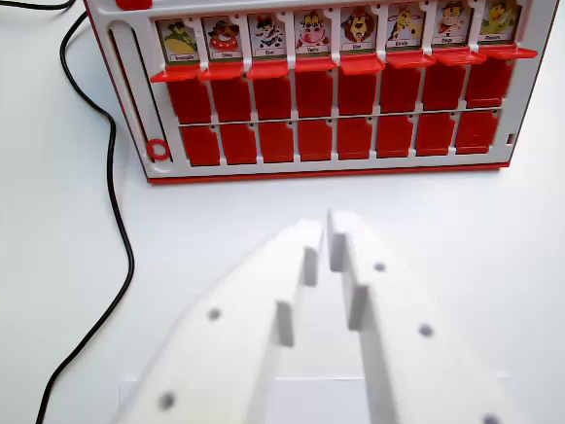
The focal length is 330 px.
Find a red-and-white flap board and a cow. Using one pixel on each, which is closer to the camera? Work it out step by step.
Red-and-white flap board: pixel (131, 107), depth ≈ 26.2 cm
Cow: pixel (313, 31), depth ≈ 23.4 cm
Compare the depths: 23.4 < 26.2
Answer: cow
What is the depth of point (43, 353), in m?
0.263
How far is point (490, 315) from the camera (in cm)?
25.3
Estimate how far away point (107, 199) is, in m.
0.302
